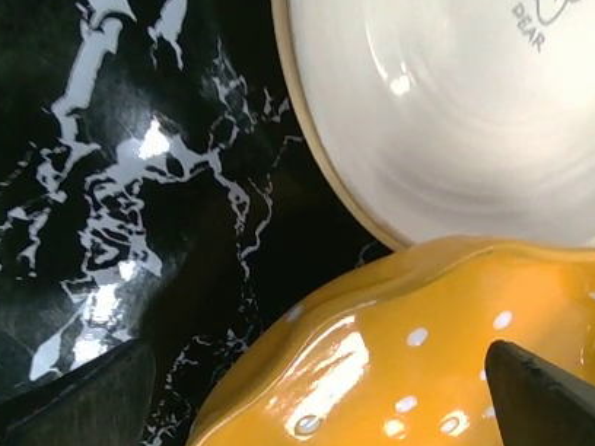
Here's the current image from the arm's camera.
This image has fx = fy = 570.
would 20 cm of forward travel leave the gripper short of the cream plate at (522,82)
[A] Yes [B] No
[B] No
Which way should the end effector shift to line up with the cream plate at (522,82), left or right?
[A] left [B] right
[B] right
